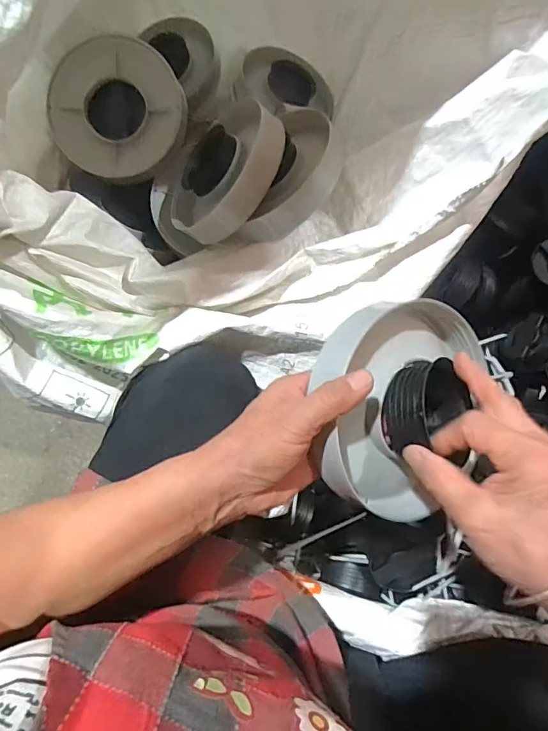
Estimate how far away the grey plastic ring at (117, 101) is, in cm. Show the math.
Edge pixels: (117, 35), (117, 184)
Physical size ~ 17.8 cm
Size in pixels = 184 - 35 = 149 px
Focal length ~ 470 px
Distance from the camera = focal length * physical size / size in pixels = 470 * 17.8 / 149 = 56.1 cm
